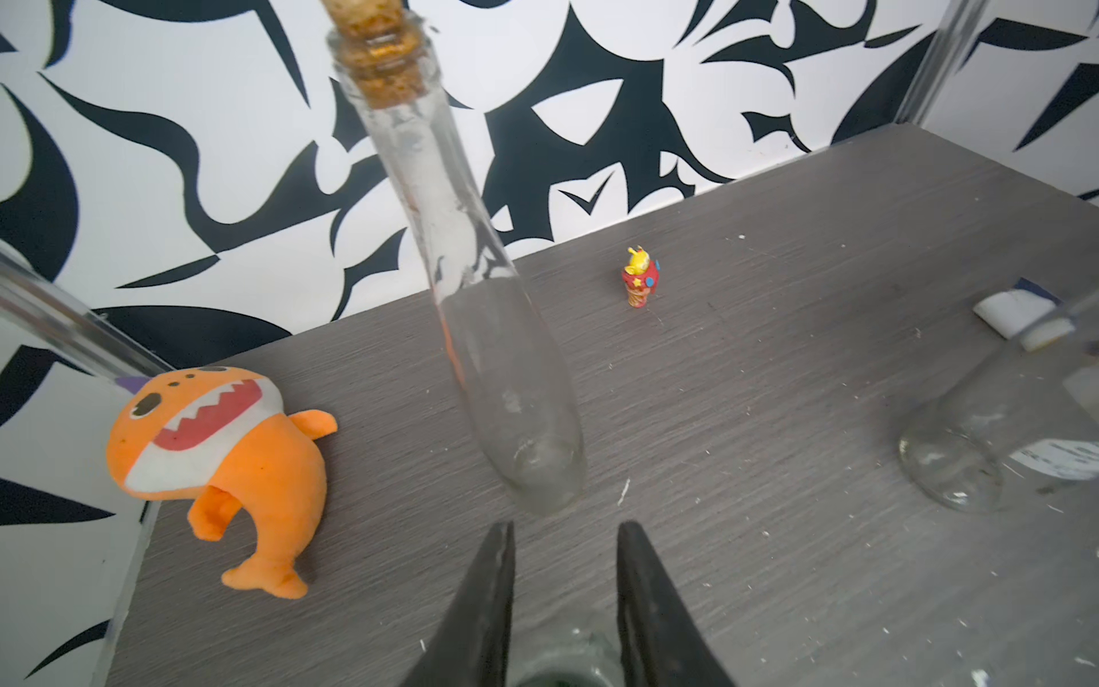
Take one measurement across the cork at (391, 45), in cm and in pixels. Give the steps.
Physical size ≈ 2.4 cm
Endpoints: (335, 58), (423, 38)
Apparent size = √((423 - 335)² + (58 - 38)²) = 90 px
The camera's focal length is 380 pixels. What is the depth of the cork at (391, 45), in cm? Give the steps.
Distance from the camera = focal length × physical size / apparent size = 380 × 2.4 / 90 = 10.1 cm
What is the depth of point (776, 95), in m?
0.55
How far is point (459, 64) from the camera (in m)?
0.39
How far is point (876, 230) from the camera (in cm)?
49.2
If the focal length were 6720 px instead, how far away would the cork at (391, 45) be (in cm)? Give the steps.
Distance from the camera = focal length × physical size / apparent size = 6720 × 2.4 / 90 = 179.2 cm
